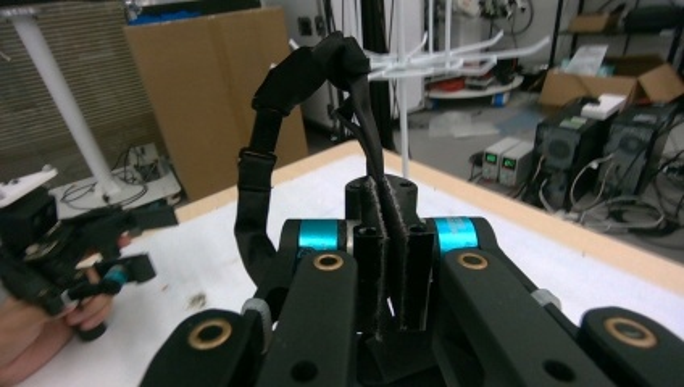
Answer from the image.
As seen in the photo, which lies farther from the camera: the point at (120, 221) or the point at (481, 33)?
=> the point at (481, 33)
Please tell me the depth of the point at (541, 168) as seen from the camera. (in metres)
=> 1.50 meters
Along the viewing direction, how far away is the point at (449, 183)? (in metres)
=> 0.55 meters
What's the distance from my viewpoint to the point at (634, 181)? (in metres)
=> 1.41 meters
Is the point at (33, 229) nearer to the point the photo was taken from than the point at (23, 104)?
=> yes
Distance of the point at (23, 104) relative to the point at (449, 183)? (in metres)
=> 2.45 meters
